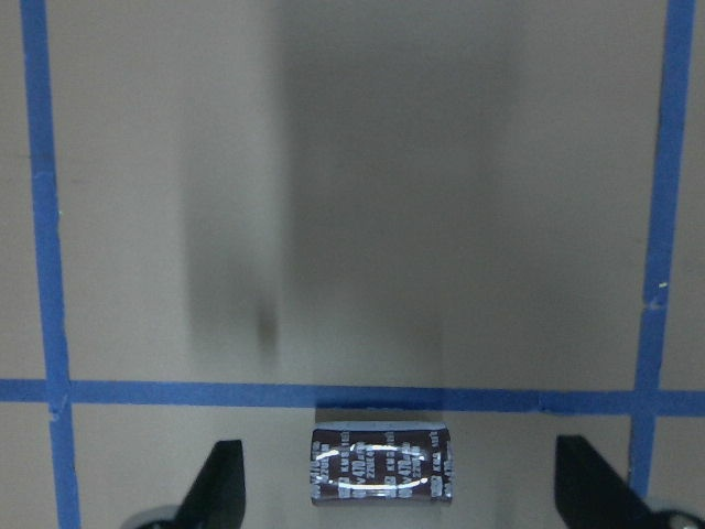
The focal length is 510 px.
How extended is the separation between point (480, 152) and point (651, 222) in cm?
7.1

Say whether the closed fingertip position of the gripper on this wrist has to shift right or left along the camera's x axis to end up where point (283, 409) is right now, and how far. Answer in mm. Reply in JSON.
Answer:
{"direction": "left", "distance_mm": 42}

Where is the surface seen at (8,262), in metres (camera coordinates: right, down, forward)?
(-0.139, 0.000, 0.201)

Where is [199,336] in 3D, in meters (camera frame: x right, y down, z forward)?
(-0.063, 0.029, 0.204)

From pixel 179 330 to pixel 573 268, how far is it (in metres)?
0.157

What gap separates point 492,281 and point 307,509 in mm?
122

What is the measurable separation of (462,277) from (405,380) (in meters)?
0.047

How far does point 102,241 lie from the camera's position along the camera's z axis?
200 mm

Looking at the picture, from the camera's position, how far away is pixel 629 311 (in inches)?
7.84

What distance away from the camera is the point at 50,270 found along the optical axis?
202mm

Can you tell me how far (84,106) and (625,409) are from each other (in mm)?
242

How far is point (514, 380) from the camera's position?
0.204 meters

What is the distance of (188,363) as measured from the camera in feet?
0.675

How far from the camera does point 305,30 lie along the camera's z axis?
0.188 metres

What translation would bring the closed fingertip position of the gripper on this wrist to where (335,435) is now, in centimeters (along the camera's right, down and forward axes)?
(-2.0, 0.5, 2.6)

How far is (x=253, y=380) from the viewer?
206mm

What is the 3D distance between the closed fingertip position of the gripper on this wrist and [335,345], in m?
0.054

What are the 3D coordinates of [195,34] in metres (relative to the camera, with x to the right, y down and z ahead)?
(-0.060, -0.085, 0.189)

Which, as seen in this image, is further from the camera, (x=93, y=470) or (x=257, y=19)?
(x=93, y=470)

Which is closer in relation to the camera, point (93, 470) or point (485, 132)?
point (485, 132)

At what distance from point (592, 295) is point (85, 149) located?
204mm

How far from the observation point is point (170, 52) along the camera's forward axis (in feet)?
0.623

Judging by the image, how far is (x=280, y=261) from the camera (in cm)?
20.0

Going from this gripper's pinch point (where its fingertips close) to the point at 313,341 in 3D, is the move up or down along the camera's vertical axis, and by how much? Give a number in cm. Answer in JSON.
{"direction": "up", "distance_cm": 2.8}
